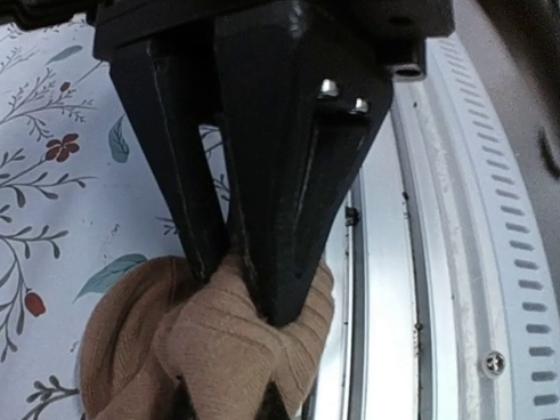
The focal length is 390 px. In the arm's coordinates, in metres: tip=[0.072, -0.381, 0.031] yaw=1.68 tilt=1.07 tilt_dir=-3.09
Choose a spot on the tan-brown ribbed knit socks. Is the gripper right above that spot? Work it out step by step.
Tan-brown ribbed knit socks: at (208, 355)
Going straight down, the gripper lands at: (227, 397)
Offset right in the image ≈ -0.006 m
Offset up in the image ≈ 0.007 m
Image right, in the arm's axes = (cos(yaw), sin(yaw)) = (cos(1.68), sin(1.68)) = (-0.109, 0.994)
Image up, in the arm's axes = (-sin(yaw), cos(yaw)) = (-0.994, -0.109)
Move = offset right · image right + offset up · image up = -0.006 · (-0.109, 0.994) + 0.007 · (-0.994, -0.109) = (-0.006, -0.007) m
New position = tip + move = (0.072, -0.381) + (-0.006, -0.007) = (0.066, -0.388) m
Distance to move = √((-0.006)² + (-0.007)²) = 0.009 m
Lined up (within 0.02 m)? 0.009 < 0.02, so yes
